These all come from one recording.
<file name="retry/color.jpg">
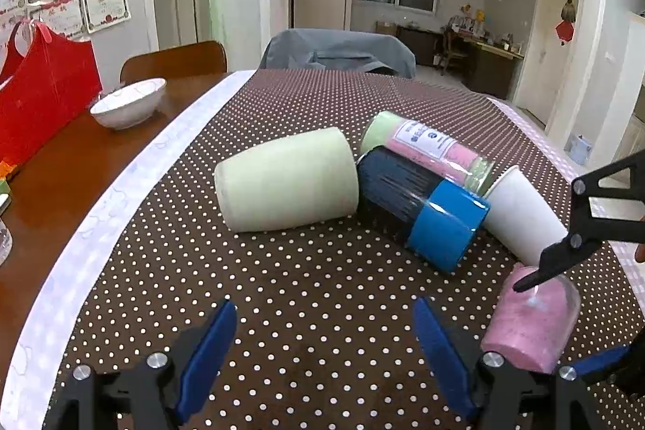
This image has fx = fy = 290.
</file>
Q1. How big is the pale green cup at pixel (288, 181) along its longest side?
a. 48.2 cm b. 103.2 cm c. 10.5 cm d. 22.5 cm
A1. c. 10.5 cm

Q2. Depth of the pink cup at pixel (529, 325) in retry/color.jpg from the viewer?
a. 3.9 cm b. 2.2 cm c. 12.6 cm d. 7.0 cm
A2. c. 12.6 cm

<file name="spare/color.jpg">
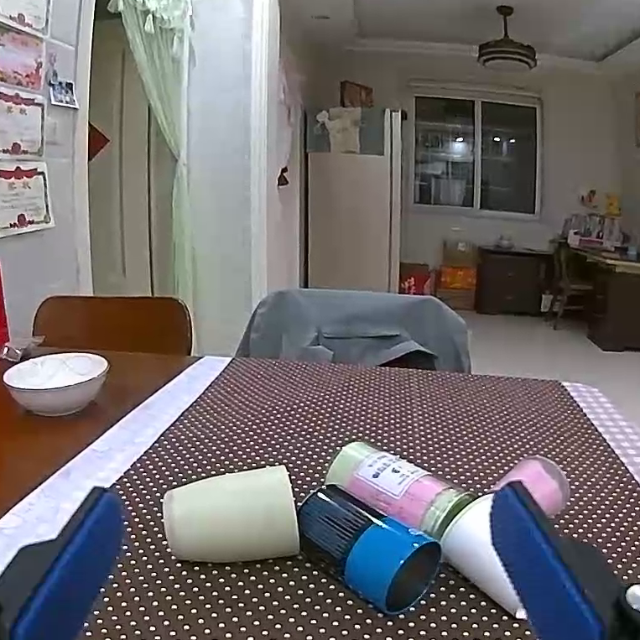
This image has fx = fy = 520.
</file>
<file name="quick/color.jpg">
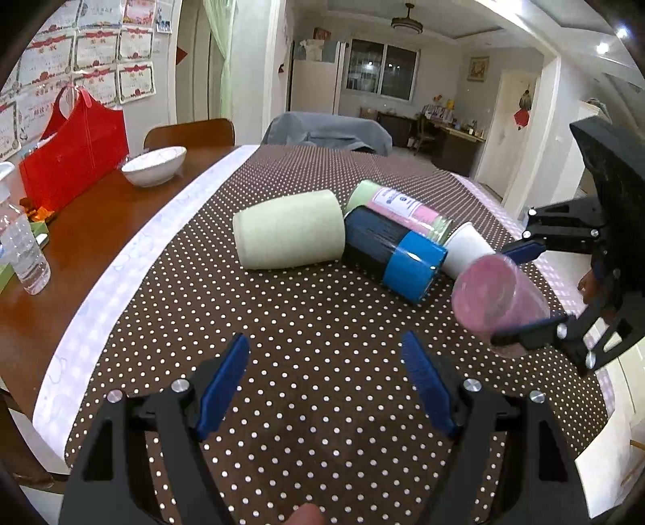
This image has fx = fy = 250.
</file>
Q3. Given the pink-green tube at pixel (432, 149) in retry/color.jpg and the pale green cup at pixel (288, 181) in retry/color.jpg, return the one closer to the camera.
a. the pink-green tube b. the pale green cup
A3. b. the pale green cup

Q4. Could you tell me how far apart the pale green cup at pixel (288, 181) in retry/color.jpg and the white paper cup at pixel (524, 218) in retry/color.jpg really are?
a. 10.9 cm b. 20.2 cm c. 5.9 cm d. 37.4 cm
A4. b. 20.2 cm

